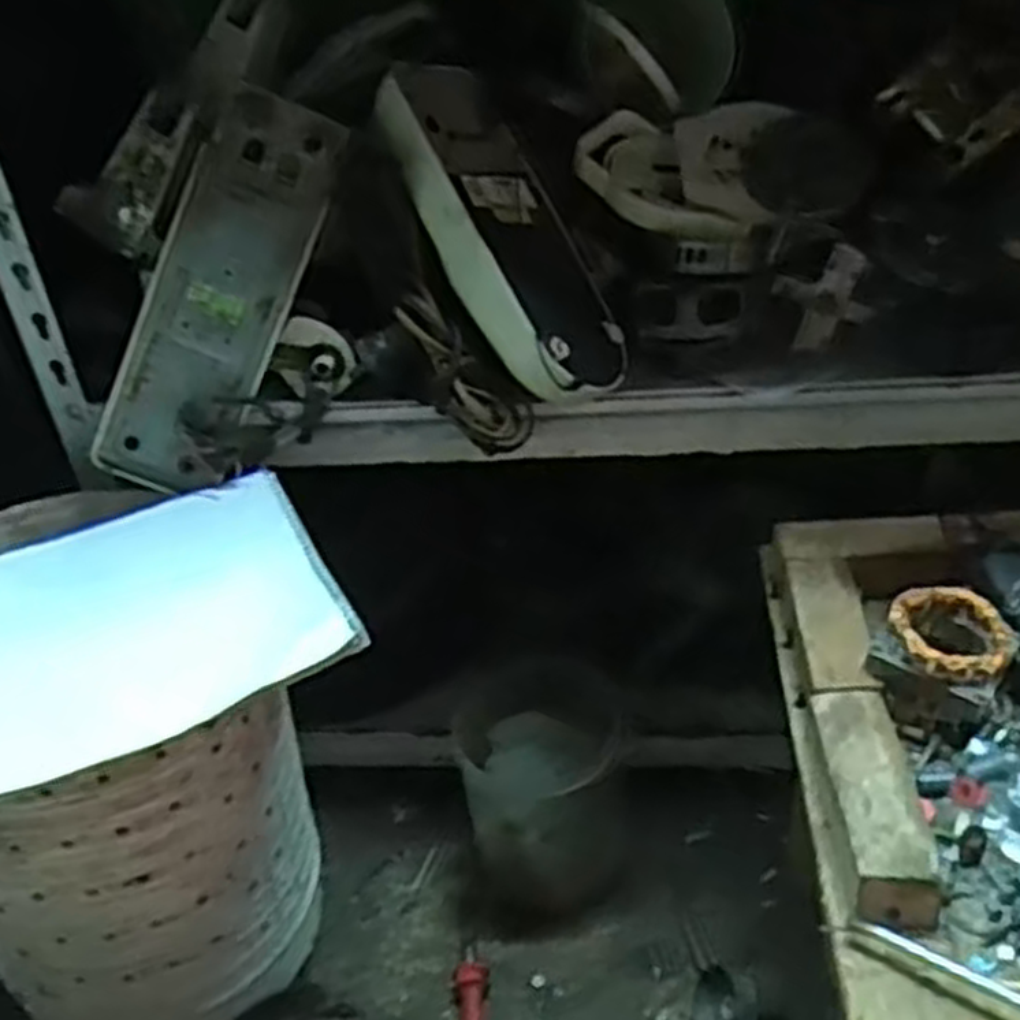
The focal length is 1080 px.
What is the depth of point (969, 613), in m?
0.595
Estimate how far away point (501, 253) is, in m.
0.734
